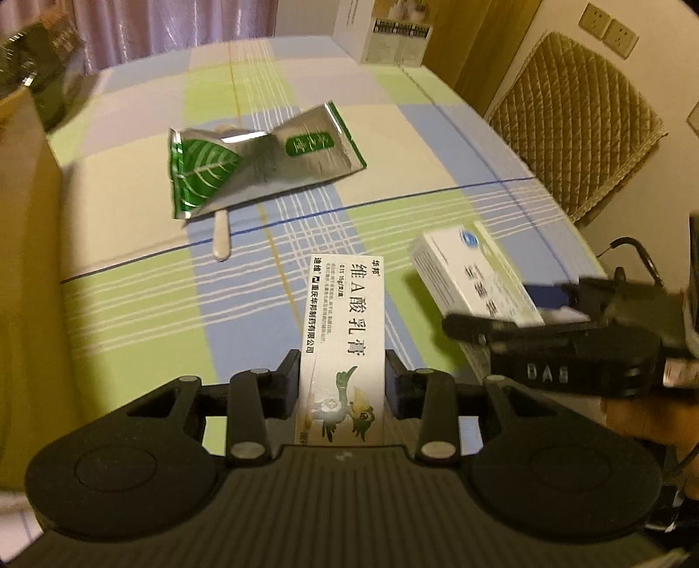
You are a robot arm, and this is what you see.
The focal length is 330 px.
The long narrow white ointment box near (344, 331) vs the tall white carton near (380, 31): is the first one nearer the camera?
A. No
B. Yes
B. Yes

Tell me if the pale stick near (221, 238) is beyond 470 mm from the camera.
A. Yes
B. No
B. No

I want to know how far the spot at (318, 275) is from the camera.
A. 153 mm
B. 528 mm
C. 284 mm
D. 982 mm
A. 153 mm

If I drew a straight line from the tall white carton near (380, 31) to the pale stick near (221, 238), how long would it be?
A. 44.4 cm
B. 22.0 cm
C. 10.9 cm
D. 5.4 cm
A. 44.4 cm

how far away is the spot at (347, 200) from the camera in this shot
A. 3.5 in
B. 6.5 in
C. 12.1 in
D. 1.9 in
C. 12.1 in

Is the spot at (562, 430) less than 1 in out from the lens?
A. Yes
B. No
B. No

